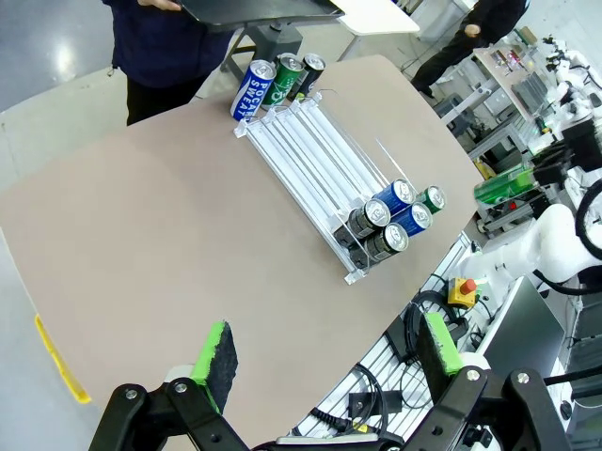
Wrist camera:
How much farther from the camera is the spot at pixel (x=66, y=104) than the spot at pixel (x=153, y=256)?

89 cm

Could you tell me how far apart the counter at (x=142, y=236) and the spot at pixel (x=32, y=298) really are?

21 cm

What's the distance from my viewpoint to the counter at (x=142, y=236)?

50 cm

